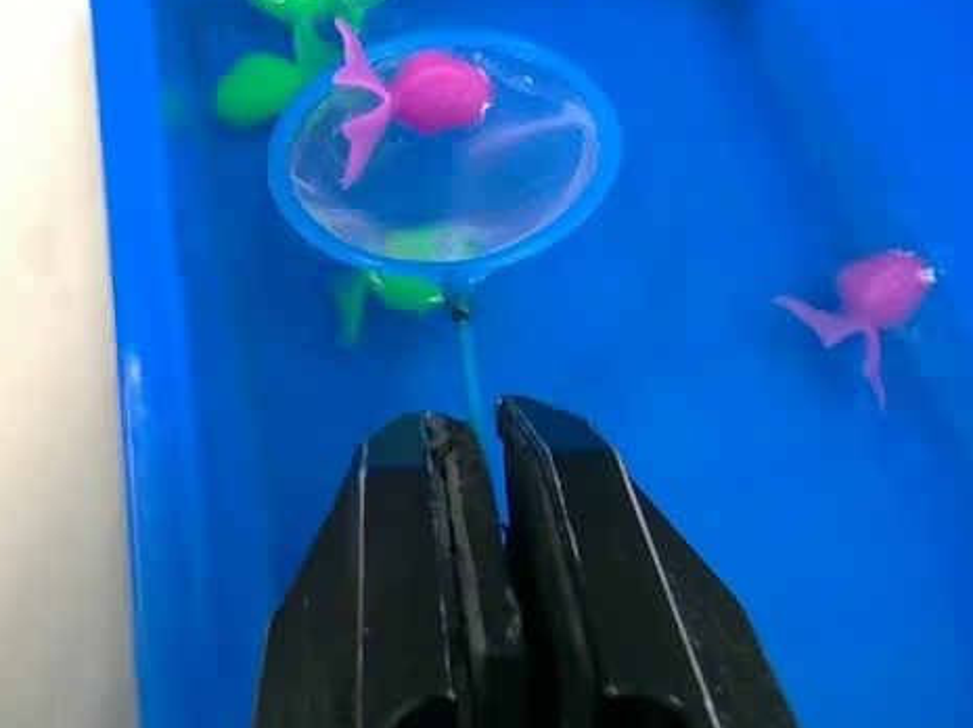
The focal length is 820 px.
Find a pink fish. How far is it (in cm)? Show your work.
Position in the image: (881, 287)
Edges: (839, 342), (922, 259)
Size in pixels = √((922 − 839)² + (342 − 259)²) = 117 px
True size ≈ 2.6 cm
Depth = focal length × true size / size in pixels = 820 × 2.6 / 117 = 18.2 cm
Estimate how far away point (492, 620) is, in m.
0.06
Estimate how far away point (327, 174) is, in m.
0.17
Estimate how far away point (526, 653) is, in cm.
6.1
